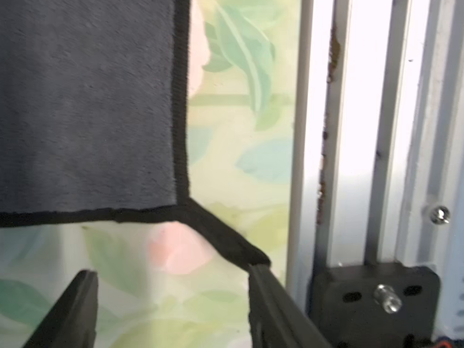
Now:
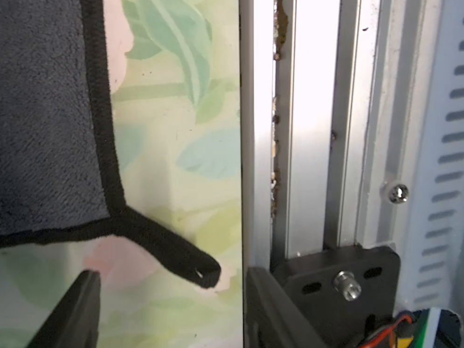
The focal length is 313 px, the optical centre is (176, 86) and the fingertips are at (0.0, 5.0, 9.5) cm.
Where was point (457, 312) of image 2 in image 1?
out of view
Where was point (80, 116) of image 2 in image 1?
[163, 115]
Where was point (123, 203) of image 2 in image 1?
[188, 195]
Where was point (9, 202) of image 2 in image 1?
[98, 182]
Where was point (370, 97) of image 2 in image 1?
[414, 122]
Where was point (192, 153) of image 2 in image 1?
[250, 157]
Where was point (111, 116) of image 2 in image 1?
[185, 118]
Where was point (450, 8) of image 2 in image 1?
out of view
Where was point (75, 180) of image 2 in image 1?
[153, 168]
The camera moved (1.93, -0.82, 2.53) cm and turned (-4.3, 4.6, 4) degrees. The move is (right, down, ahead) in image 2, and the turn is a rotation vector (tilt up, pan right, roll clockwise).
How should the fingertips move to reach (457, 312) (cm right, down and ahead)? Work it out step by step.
Same point in image 1: out of view, so can't triangulate
Estimated depth ~ 19.7 cm
Right of the camera ~ 17.8 cm
Down from the camera ~ 13.3 cm
Offset = (right, down, depth) - fingertips = (17.8, 13.3, 19.7) - (0.0, 5.0, 9.5) = (17.8, 8.3, 10.2) cm
Between the fingers? no
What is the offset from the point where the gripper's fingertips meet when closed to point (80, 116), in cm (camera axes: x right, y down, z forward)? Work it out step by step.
Same point in image 1: (163, 115)
Lens distortion: small
With the camera's turn undone = (163, 115) rotated by (4.3, -4.6, -4) degrees = (139, 93)
Shift in x = 139 - 80 = 59 px
Pixels from centre = 139 - 176 = -37 px
Depth = (focal length * move right - pixels from centre * move ahead) / shift = (313 * 1.93 - (-37) * 2.53) / 59 = (604.09 - (-93.61)) / 59 = 697.7 / 59 = 11.8 cm
Right of the camera = (x - centre x) * depth / focal length = (80 - 176) * 11.8 / 313 = -3.6 cm
Down from the camera = (y - centre y) * depth / focal length = (116 - 86) * 11.8 / 313 = 1.1 cm
Offset = (right, down, depth) - fingertips = (-3.6, 1.1, 11.8) - (0.0, 5.0, 9.5) = (-3.6, -3.9, 2.3) cm
Between the fingers? no
